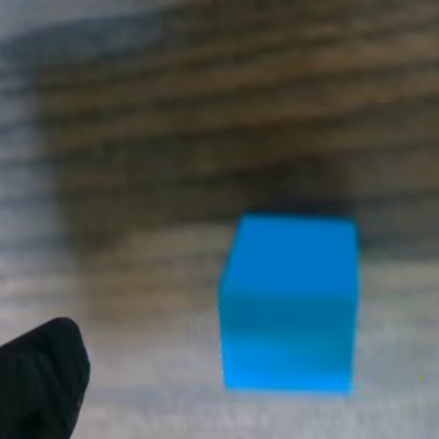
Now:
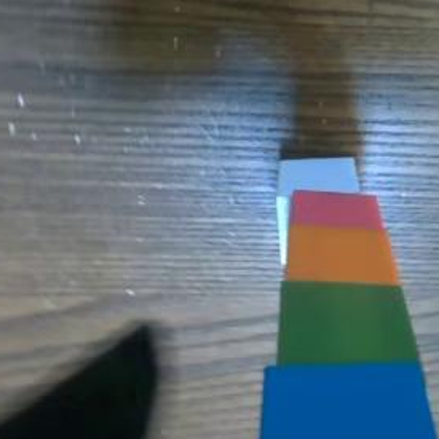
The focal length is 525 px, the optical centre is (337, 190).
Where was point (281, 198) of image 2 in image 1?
out of view
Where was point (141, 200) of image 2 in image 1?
out of view
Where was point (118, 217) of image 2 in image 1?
out of view
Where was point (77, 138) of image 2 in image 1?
out of view
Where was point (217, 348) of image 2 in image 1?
out of view
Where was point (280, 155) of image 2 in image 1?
out of view
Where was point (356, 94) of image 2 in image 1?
out of view
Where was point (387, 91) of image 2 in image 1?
out of view
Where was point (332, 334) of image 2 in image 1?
moved
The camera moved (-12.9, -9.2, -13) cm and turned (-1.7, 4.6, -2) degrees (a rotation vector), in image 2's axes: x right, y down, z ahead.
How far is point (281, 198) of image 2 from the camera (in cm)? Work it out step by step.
In image 1: out of view, so can't triangulate
Estimated depth ≈ 16.1 cm
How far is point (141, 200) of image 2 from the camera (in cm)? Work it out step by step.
In image 1: out of view, so can't triangulate
Estimated depth ≈ 18.4 cm
